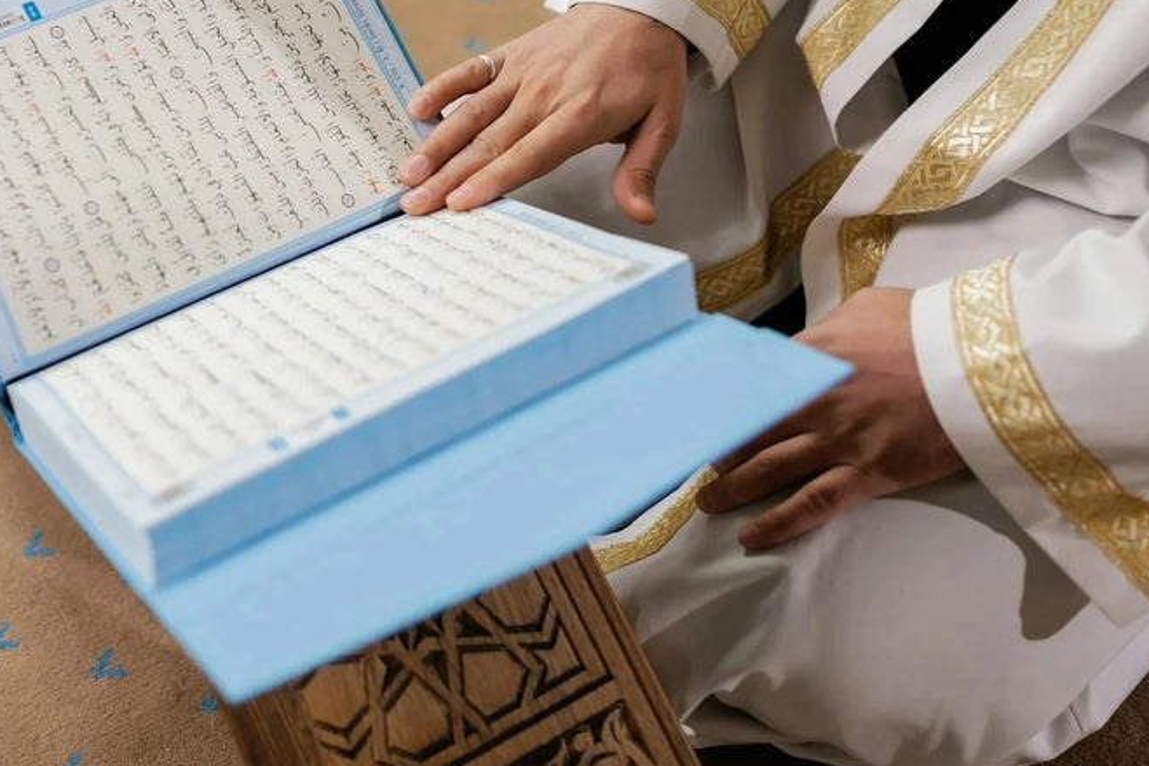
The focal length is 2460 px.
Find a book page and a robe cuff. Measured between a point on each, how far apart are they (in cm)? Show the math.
Book page: pixel (316, 337), depth ≈ 91.2 cm
Robe cuff: pixel (1019, 431), depth ≈ 98.3 cm
Difference across the image ≈ 28.2 cm
Depth difference = 98.3 - 91.2 = 7.1 cm
Straight-line distance = √(difference across the image² + depth difference²) = √(28.2² + 7.1²) = 29.1 cm
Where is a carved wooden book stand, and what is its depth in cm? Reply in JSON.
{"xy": [482, 704], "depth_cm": 102.4}
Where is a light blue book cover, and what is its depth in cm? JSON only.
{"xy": [278, 290], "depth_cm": 96.9}
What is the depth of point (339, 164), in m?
1.03
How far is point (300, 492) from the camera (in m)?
0.84
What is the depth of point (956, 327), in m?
0.99
